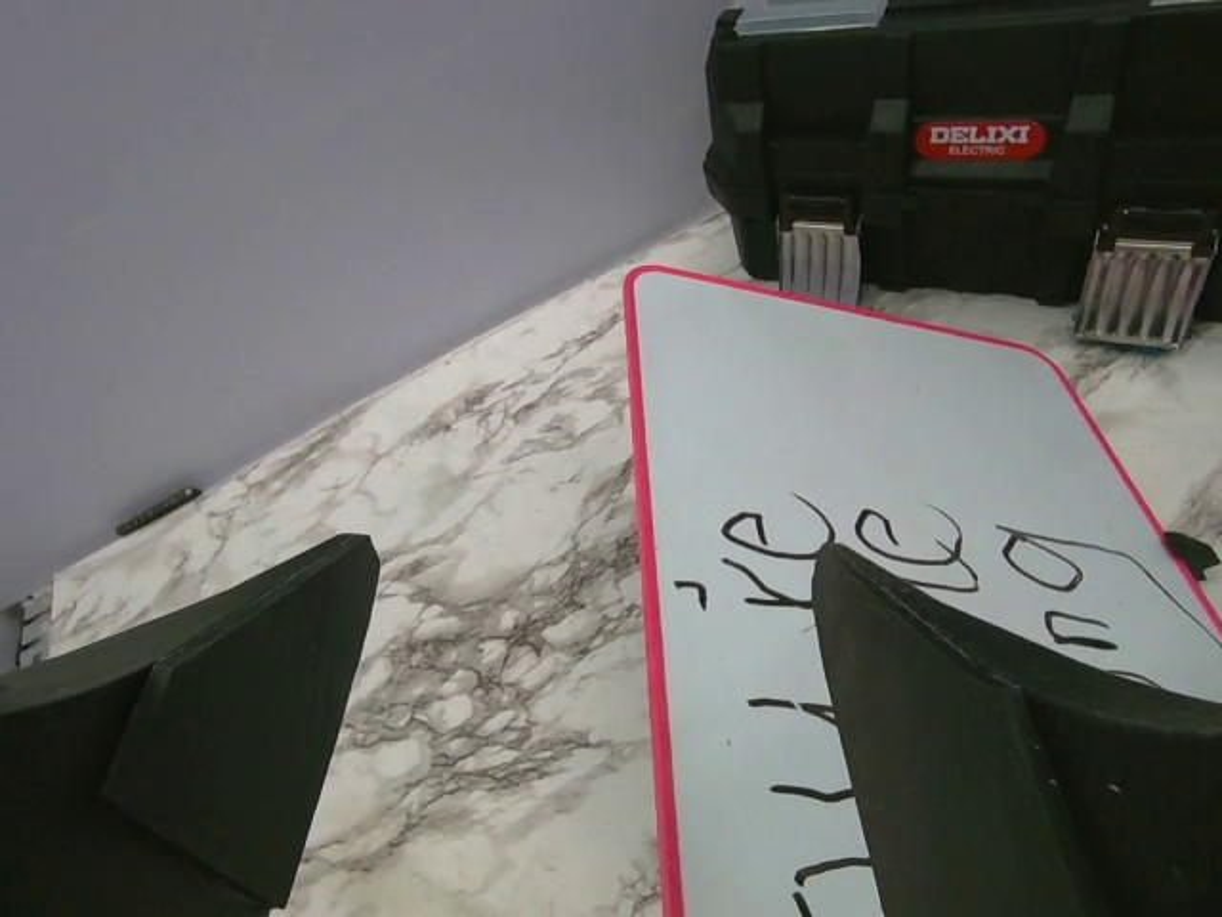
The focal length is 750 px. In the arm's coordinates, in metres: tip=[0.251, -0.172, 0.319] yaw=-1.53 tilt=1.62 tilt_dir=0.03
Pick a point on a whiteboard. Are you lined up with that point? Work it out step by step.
Whiteboard: pixel (799, 425)
Going straight down, the gripper lands at: (695, 791)
Gap right in the image: about 0.062 m
Gap up in the image: about 0.188 m
Image right, in the arm's axes = (cos(yaw), sin(yaw)) = (cos(-1.53), sin(-1.53)) = (0.041, -0.999)
Image up, in the arm's axes = (-sin(yaw), cos(yaw)) = (0.999, 0.041)
Move = gap right * image right + gap up * image up = 0.062 * (0.041, -0.999) + 0.188 * (0.999, 0.041) = (0.190, -0.054) m
Target = tip + move = (0.251, -0.172) + (0.190, -0.054) = (0.441, -0.226) m
Length of the move = sqrt(0.190^2 + (-0.054)^2) = 0.198 m
Lined up (within 0.02 m)? 0.198 >= 0.02, so no
